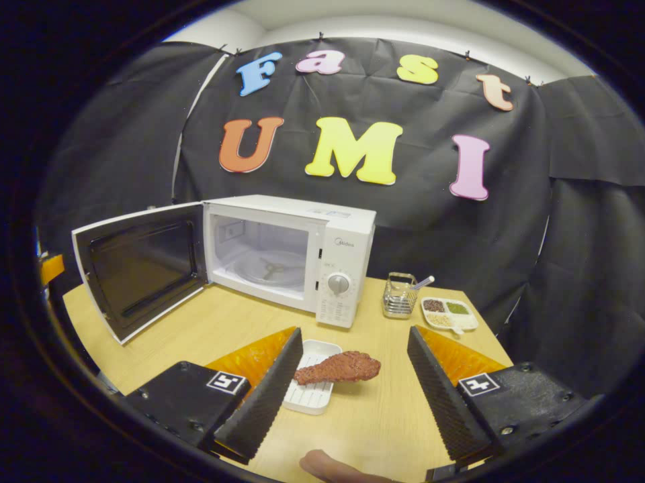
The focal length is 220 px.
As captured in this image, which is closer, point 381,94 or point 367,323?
point 367,323

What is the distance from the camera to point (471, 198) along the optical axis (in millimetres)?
690

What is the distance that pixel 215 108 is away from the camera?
76.2 cm

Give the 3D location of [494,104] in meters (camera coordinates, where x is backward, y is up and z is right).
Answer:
(-0.545, 0.719, 0.733)

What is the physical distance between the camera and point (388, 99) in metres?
0.706

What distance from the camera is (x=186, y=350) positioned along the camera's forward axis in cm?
31.0

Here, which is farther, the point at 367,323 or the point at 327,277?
the point at 367,323

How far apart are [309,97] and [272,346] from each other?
3.350 ft

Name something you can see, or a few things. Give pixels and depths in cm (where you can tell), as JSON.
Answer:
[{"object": "food", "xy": [338, 367], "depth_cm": 26.5}, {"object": "wire holder", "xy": [400, 295]}, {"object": "wooden table", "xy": [220, 322], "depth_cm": 42.4}, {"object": "small white tray", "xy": [314, 392], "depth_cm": 26.0}, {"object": "microwave", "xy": [294, 258], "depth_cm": 73.8}]

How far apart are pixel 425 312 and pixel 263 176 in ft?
2.740

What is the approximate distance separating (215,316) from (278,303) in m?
0.171

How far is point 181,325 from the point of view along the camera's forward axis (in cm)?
37.7

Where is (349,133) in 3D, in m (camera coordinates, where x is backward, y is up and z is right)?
(-0.784, 0.503, 0.098)

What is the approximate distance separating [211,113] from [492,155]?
1.283 meters

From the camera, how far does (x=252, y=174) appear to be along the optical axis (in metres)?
0.862

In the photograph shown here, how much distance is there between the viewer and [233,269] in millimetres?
602

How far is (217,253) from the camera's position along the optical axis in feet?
1.874

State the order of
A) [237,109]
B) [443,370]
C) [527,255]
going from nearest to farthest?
[443,370], [527,255], [237,109]
